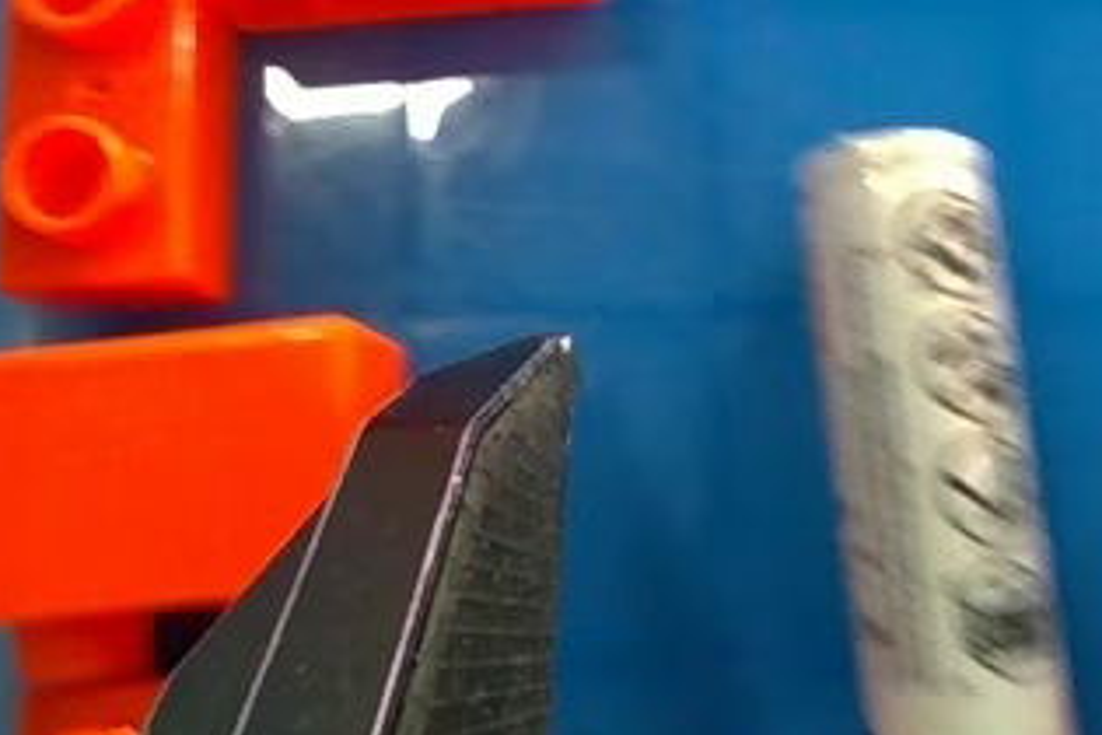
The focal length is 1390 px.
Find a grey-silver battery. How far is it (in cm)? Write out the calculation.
Position in the image: (942, 474)
Endpoints: (839, 493), (1036, 465)
Span in the image = √((1036 − 839)² + (493 − 465)²) = 199 px
Physical span ≈ 1.6 cm
Depth = focal length × physical span ÷ span in the image = 1390 × 1.6 ÷ 199 = 11.2 cm
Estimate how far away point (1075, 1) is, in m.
0.131
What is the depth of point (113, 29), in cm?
11.5
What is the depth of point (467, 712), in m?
0.071
